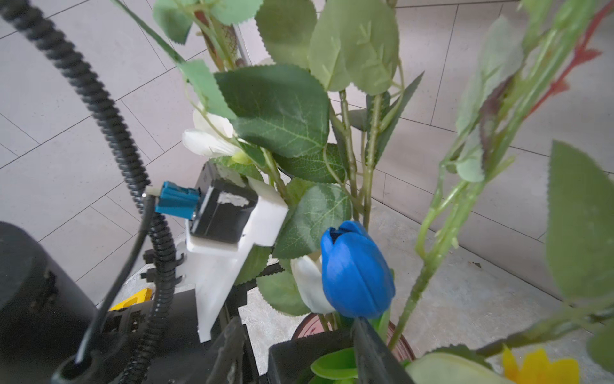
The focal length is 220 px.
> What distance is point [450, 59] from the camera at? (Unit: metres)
Roughly 0.240 metres from the viewpoint.
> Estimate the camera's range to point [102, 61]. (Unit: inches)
16.4 inches.
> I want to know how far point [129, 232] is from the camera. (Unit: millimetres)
Close to 574 millimetres.
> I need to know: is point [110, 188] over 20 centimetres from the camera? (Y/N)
Y
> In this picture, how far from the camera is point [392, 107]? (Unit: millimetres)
The camera is 123 millimetres from point [392, 107].
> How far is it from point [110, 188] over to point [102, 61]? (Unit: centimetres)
Just about 25.3 centimetres.
